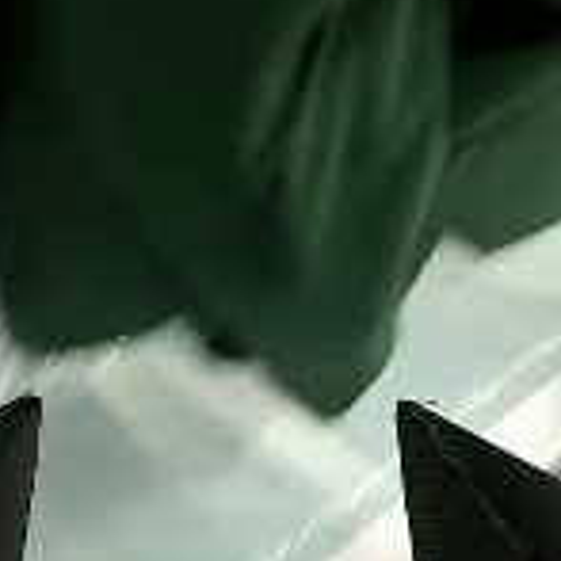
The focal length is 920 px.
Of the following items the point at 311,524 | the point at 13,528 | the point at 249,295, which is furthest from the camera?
the point at 311,524

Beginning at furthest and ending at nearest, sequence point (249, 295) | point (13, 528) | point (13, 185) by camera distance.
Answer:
point (249, 295), point (13, 185), point (13, 528)

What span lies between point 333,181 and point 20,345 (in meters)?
0.090

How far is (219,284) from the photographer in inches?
8.84

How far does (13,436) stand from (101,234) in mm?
100

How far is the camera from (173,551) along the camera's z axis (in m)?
0.252

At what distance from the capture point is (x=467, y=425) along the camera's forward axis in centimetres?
33.3

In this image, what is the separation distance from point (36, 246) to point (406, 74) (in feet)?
0.356

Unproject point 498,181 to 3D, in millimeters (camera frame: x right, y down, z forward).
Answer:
(69, -31, 294)

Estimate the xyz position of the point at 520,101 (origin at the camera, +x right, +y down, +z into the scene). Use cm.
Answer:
(7.3, -5.5, 28.3)

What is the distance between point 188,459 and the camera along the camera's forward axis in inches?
9.60

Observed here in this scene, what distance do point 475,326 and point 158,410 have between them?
12.9 centimetres

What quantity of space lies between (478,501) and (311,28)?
14.8 centimetres

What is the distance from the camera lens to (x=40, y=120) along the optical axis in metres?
0.182

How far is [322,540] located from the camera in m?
0.297

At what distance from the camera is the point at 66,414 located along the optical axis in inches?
8.33

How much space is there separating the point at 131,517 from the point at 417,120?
129 mm

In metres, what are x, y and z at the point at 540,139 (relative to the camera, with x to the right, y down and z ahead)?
(0.084, -0.046, 0.302)

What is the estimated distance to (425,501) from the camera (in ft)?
0.359

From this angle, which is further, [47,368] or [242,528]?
[242,528]

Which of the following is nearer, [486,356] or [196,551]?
[196,551]

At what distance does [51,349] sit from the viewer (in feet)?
0.664

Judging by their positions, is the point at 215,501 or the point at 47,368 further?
the point at 215,501
